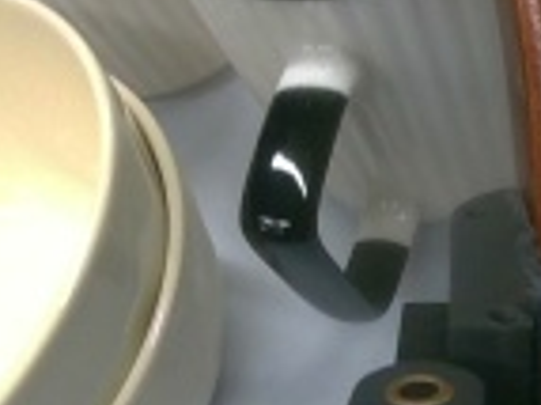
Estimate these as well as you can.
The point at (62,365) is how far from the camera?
I'd estimate 13.8 centimeters.

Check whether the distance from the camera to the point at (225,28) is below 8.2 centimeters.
no

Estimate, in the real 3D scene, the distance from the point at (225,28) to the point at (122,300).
That's roughly 5.3 centimeters.

